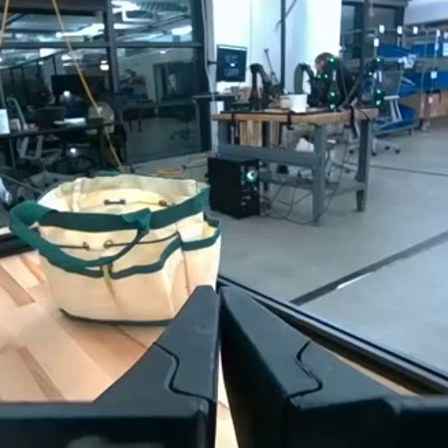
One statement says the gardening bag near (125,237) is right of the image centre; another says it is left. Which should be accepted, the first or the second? the second
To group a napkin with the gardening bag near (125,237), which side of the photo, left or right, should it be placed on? left
